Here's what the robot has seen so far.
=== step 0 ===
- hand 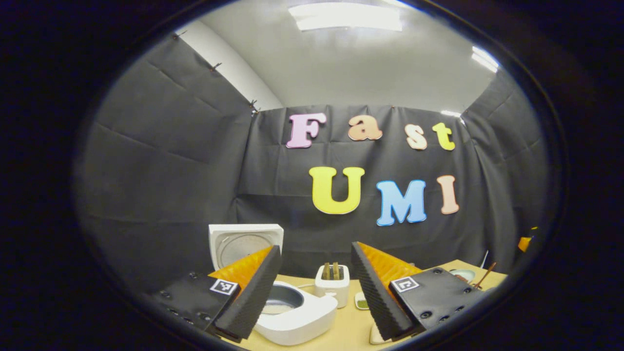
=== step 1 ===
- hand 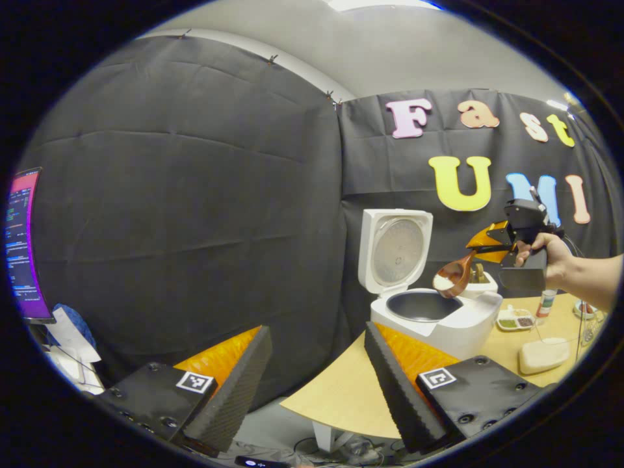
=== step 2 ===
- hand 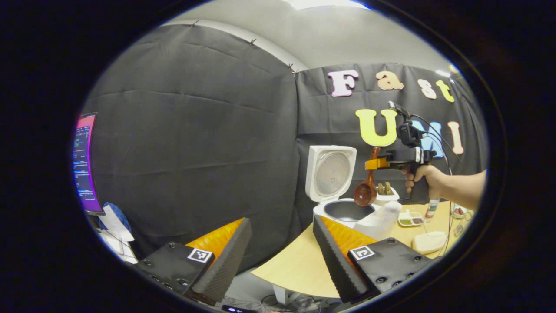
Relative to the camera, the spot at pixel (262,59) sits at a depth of 0.915 m.
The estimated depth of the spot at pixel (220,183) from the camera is 0.723 m.
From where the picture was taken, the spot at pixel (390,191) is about 0.533 m away.
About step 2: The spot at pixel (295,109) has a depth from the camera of 1.242 m.
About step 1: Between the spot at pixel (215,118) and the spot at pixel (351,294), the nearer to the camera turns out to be the spot at pixel (215,118).
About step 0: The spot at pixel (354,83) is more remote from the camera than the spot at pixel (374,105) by 1.075 m.
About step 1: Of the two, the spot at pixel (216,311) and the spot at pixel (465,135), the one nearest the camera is the spot at pixel (216,311).
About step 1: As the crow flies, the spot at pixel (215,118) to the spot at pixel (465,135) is 1.252 m.
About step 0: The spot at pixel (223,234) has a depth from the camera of 0.366 m.
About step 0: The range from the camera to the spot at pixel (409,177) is 0.888 m.
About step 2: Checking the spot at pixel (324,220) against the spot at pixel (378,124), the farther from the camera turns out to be the spot at pixel (378,124).
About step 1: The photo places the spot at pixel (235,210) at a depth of 0.745 m.
